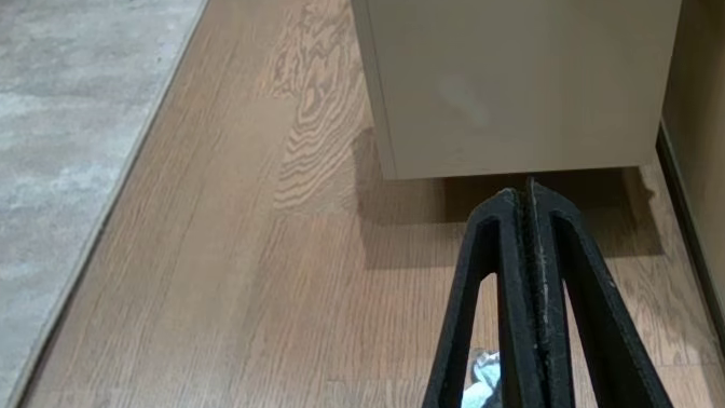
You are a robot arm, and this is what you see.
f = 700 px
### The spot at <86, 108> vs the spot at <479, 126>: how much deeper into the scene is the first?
510 mm

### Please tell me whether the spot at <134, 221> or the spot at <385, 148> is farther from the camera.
the spot at <134, 221>

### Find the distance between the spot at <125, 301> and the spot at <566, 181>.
697 mm

